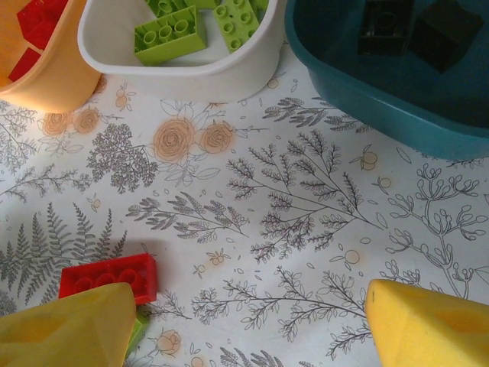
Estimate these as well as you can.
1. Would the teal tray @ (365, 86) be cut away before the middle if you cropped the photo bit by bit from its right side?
yes
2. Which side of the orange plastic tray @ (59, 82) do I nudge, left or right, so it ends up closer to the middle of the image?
left
